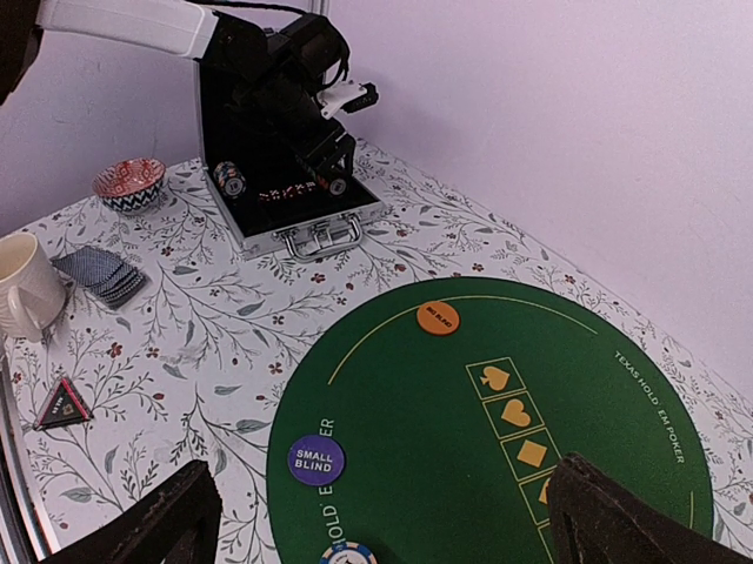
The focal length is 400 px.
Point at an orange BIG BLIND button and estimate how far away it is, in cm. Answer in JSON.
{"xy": [438, 317], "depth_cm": 44.5}
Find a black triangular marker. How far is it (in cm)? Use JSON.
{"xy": [64, 405], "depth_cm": 29.1}
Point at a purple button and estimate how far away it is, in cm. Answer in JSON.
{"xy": [314, 457], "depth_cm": 30.9}
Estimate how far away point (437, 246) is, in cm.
54.9
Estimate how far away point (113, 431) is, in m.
0.29
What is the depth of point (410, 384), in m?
0.38
